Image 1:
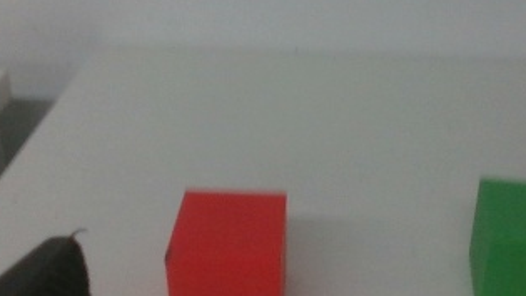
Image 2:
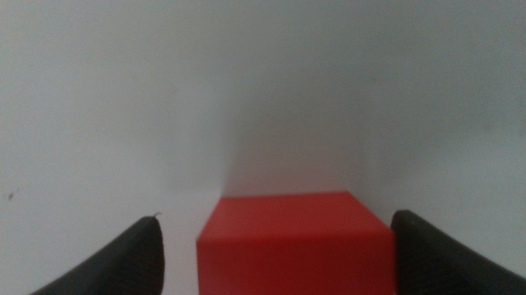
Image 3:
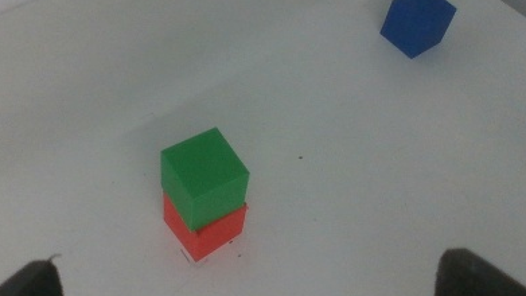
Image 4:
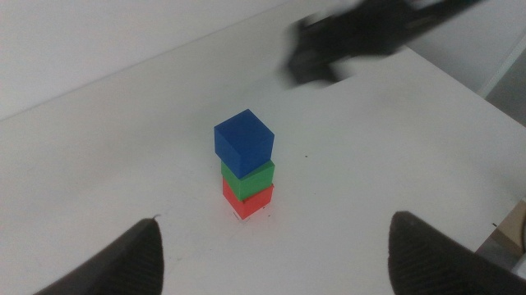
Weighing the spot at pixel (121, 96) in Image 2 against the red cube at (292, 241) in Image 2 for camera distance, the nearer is the red cube at (292, 241) in Image 2.
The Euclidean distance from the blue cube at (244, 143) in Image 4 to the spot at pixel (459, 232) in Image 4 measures 35.7cm.
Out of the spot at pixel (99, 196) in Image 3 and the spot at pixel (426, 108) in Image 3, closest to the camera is the spot at pixel (99, 196) in Image 3.
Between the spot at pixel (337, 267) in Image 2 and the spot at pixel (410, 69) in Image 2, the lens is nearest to the spot at pixel (337, 267) in Image 2.
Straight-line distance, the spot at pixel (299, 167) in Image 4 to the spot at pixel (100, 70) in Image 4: 39.7cm.
